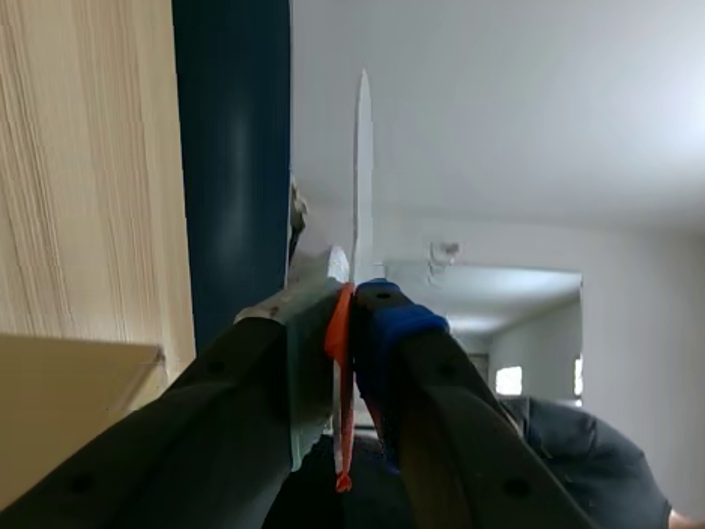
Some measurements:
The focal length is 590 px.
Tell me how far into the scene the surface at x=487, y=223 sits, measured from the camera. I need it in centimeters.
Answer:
About 272.5 centimeters.
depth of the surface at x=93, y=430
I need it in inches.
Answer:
6.4 inches, roughly.
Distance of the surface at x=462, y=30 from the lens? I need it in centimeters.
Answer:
I'd say 148.8 centimeters.
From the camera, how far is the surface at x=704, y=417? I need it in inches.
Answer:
It's about 97.0 inches away.
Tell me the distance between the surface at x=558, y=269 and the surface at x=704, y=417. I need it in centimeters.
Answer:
I'd say 92.4 centimeters.
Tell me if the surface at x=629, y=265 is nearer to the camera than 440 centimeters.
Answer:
yes
